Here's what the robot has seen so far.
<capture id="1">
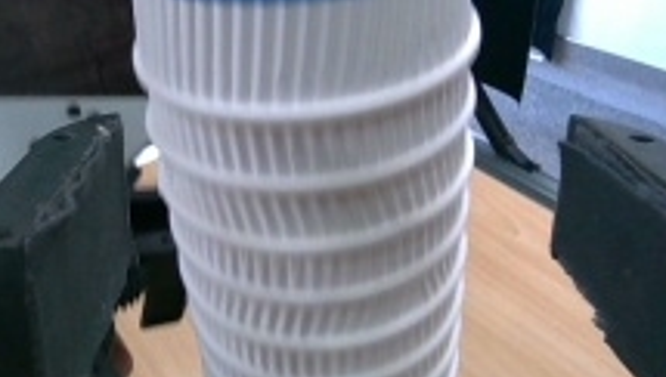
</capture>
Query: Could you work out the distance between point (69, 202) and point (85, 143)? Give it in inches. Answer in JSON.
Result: {"estimate_in": 0.5}
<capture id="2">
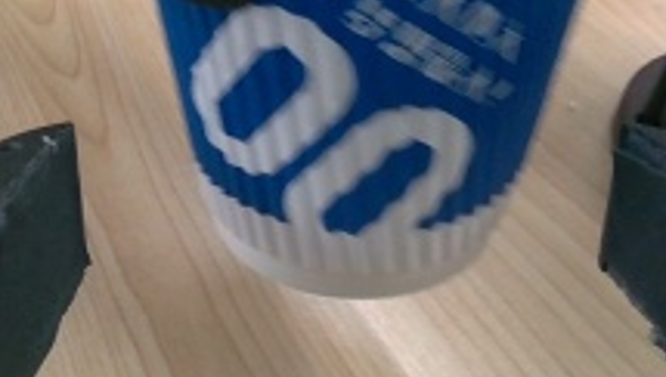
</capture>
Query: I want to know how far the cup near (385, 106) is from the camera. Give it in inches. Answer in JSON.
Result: {"estimate_in": 3.1}
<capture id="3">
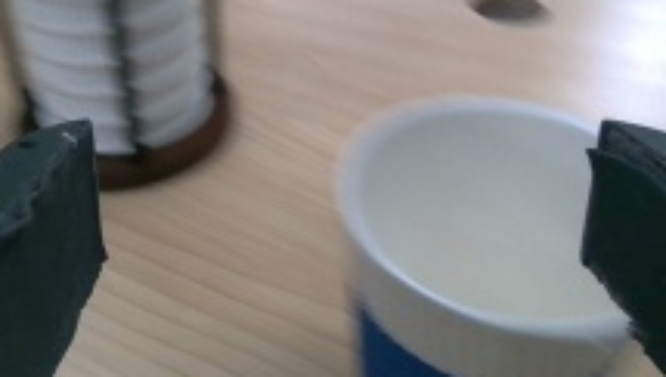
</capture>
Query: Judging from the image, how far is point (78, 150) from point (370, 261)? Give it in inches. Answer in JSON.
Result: {"estimate_in": 3.1}
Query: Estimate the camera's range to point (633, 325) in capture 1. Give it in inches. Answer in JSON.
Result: {"estimate_in": 3.4}
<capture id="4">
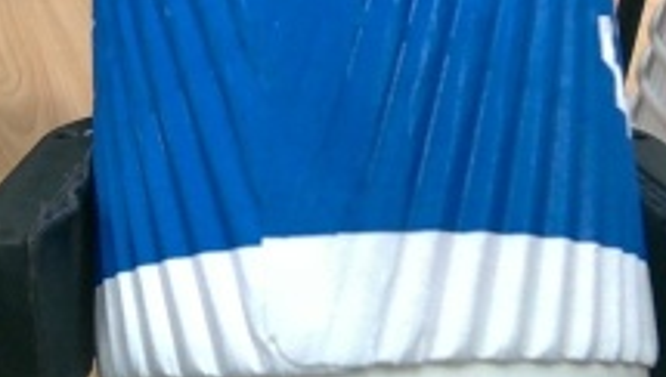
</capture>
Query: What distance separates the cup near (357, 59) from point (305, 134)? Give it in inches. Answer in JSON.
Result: {"estimate_in": 0.3}
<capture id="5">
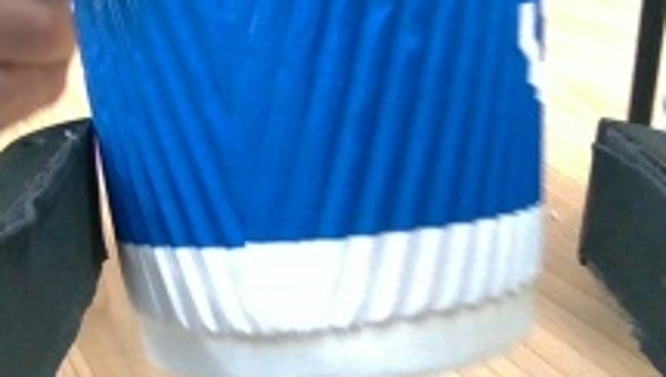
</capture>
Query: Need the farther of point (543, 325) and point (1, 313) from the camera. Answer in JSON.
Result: {"estimate": "point (543, 325)"}
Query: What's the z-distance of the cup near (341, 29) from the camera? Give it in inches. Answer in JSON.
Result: {"estimate_in": 2.9}
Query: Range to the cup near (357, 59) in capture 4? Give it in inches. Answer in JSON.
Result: {"estimate_in": 2.4}
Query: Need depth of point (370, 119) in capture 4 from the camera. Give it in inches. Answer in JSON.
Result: {"estimate_in": 2.4}
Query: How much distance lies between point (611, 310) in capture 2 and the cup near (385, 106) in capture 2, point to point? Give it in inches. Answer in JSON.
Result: {"estimate_in": 5.4}
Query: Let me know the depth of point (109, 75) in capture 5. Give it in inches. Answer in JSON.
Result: {"estimate_in": 3.4}
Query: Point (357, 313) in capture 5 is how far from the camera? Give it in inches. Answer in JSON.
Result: {"estimate_in": 3.2}
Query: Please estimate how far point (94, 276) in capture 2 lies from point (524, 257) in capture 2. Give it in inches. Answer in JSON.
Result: {"estimate_in": 4.8}
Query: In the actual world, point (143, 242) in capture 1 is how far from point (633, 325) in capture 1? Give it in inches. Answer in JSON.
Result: {"estimate_in": 7.0}
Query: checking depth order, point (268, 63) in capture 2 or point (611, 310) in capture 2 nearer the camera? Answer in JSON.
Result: {"estimate": "point (268, 63) in capture 2"}
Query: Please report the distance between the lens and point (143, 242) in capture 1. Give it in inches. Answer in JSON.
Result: {"estimate_in": 9.2}
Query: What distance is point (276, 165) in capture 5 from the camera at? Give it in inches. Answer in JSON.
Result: {"estimate_in": 3.0}
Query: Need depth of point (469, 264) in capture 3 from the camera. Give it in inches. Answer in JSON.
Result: {"estimate_in": 7.9}
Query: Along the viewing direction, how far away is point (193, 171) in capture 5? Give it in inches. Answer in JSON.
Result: {"estimate_in": 3.2}
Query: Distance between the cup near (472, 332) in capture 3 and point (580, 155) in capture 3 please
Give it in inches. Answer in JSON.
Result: {"estimate_in": 2.7}
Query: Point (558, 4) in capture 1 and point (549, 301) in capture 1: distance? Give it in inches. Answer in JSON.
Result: {"estimate_in": 63.6}
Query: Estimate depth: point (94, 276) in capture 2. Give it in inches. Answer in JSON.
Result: {"estimate_in": 7.4}
